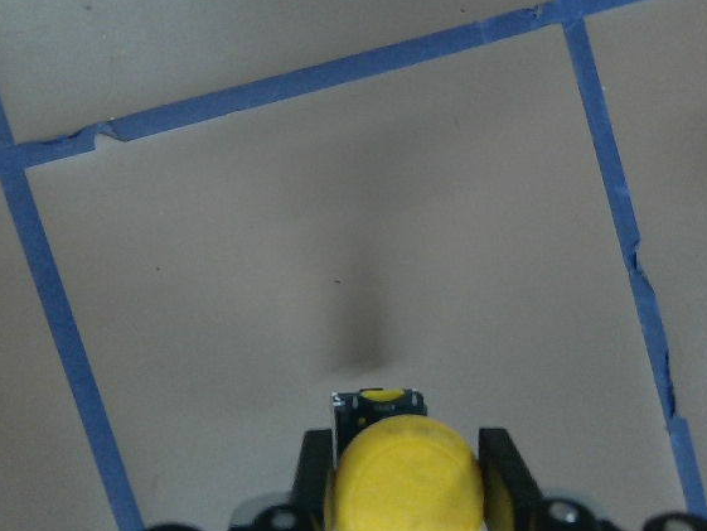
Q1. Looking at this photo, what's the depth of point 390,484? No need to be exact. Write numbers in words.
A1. One hundred forty-one millimetres.

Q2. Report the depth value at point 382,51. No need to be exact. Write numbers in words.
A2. Two hundred forty-one millimetres.

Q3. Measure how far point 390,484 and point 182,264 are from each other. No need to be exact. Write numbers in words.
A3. One hundred thirty-eight millimetres.

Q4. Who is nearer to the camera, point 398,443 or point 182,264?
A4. Point 398,443.

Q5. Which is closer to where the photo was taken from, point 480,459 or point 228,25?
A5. Point 480,459.

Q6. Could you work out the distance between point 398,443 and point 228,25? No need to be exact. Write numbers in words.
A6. One hundred seventy-nine millimetres.

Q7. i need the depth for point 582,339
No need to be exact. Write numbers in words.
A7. Two hundred fifty-seven millimetres.

